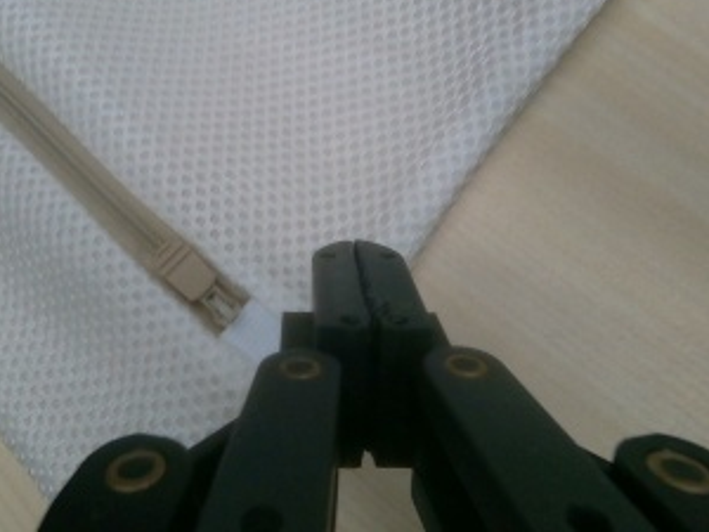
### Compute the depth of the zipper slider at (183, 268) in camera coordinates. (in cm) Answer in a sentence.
The zipper slider at (183, 268) lies at roughly 14.4 cm from the camera.

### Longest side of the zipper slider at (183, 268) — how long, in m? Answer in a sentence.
In real life, the zipper slider at (183, 268) is about 0.029 m long.

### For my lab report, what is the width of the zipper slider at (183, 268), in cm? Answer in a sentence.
The real width of the zipper slider at (183, 268) is roughly 1.1 cm.

